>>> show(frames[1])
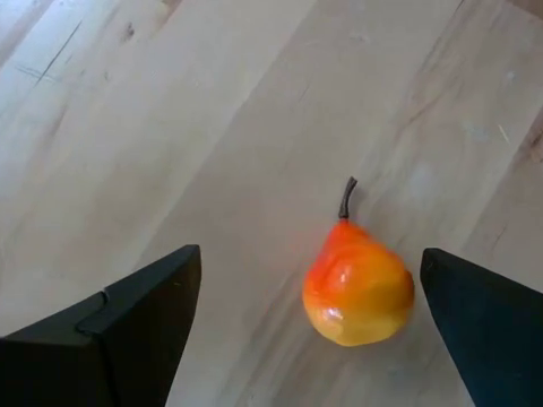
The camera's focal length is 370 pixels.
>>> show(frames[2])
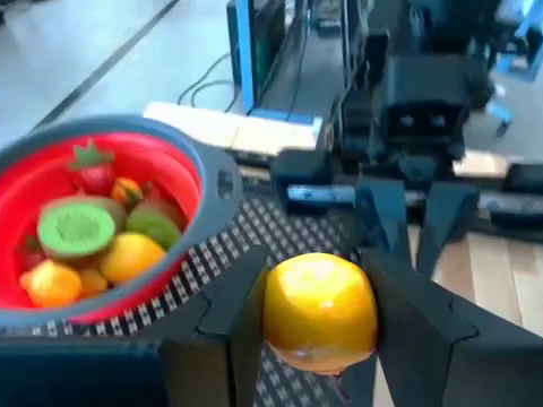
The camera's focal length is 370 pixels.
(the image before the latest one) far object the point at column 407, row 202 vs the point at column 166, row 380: the point at column 407, row 202
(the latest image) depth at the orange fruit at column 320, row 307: 8 centimetres
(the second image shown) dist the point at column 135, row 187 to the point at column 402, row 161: 24 centimetres
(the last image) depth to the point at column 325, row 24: 225 centimetres
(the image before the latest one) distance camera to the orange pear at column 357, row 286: 9 centimetres
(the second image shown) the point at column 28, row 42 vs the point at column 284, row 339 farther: the point at column 28, row 42
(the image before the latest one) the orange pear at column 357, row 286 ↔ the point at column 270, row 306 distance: 4 centimetres
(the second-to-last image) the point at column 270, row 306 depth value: 12 centimetres
